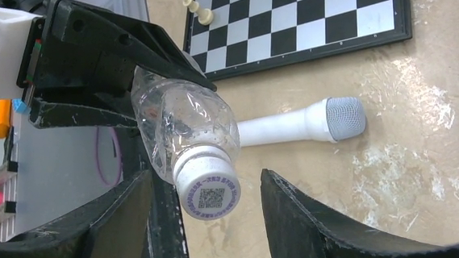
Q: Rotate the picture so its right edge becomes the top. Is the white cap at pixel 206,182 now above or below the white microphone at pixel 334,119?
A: below
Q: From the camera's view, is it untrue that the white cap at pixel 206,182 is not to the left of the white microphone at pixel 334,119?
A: yes
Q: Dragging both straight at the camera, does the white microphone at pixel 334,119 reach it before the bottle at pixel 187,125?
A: no
